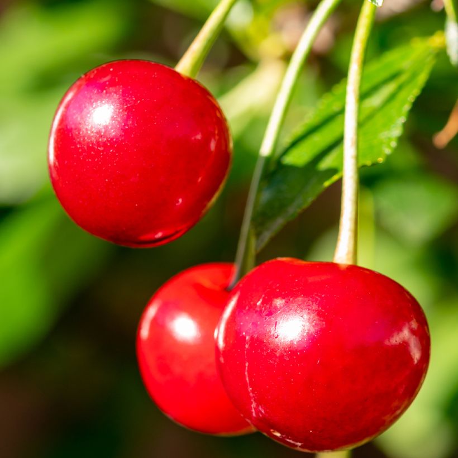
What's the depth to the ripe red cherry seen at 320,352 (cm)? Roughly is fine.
It's 10 cm away.
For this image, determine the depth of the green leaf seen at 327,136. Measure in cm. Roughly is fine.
The green leaf seen at 327,136 sits about 13 cm away.
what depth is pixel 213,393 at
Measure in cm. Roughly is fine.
I'd say 13 cm.
